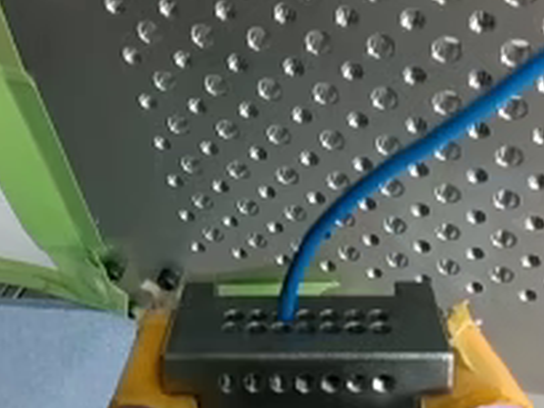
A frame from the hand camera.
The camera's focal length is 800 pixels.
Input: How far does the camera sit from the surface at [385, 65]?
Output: It's 25.8 cm away.
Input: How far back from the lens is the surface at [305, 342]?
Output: The surface at [305, 342] sits about 11.0 cm away.
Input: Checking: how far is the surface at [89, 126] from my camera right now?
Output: 32.7 cm, roughly.
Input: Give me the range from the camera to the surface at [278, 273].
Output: That's 35.5 cm.
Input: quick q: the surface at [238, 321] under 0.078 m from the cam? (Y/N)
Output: N
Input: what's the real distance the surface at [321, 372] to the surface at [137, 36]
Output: It comes to 20.0 cm.
